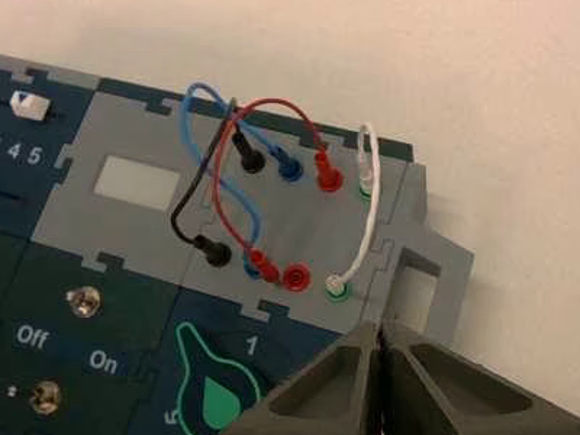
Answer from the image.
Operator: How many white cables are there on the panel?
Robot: There is one white cable.
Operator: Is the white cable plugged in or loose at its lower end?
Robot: Plugged in
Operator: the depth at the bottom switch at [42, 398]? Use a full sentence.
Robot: From the viewpoint of this photo, the bottom switch at [42, 398] is 34cm away.
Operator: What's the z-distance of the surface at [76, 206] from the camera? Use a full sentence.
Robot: The camera's distance to the surface at [76, 206] comes out to 37cm.
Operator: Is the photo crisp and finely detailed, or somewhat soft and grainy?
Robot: It is somewhat soft and grainy.
